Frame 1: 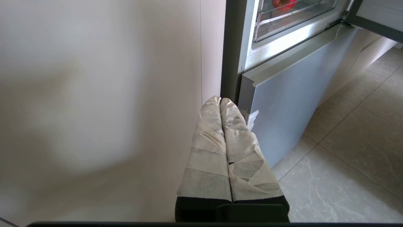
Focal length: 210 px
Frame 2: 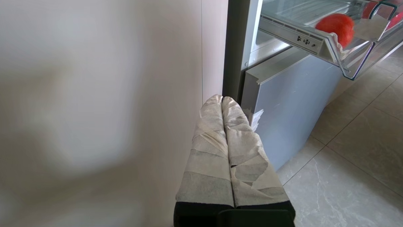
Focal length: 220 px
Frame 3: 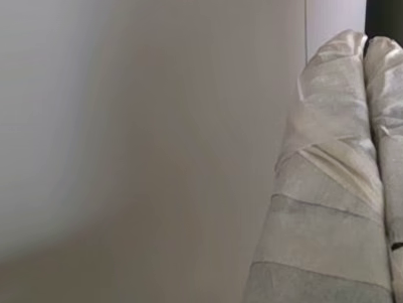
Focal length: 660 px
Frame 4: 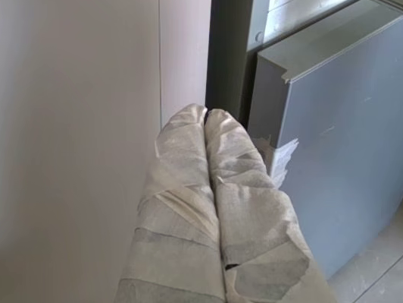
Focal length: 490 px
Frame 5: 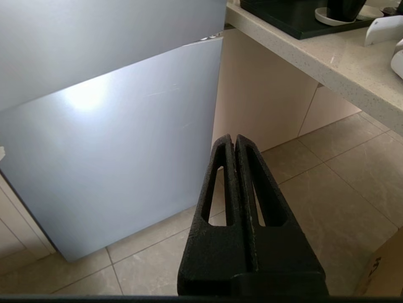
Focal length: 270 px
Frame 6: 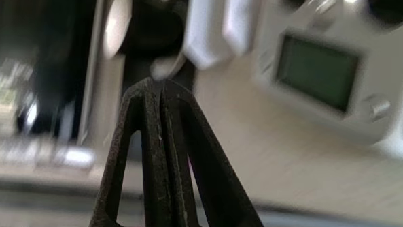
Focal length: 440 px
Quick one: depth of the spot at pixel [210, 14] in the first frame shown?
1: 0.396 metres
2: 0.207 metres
1
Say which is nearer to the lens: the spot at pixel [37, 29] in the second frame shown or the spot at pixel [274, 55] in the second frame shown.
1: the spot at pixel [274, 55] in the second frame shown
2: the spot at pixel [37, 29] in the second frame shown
2
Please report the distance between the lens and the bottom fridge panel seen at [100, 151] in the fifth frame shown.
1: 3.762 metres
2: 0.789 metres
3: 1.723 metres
2
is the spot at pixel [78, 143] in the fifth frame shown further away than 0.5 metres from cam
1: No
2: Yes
2
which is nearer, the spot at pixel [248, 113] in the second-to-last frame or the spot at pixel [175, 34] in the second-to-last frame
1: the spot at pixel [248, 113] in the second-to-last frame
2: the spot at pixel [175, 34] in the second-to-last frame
2
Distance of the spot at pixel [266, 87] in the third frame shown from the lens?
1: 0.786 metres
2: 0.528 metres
2
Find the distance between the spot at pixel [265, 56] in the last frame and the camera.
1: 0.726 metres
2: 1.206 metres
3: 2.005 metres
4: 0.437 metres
4
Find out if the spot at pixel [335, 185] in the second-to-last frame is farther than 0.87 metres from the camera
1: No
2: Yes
2
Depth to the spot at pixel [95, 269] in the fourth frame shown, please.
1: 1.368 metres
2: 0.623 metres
2
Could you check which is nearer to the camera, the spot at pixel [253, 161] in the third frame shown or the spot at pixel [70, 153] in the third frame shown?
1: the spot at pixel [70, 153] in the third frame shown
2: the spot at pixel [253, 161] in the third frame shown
1
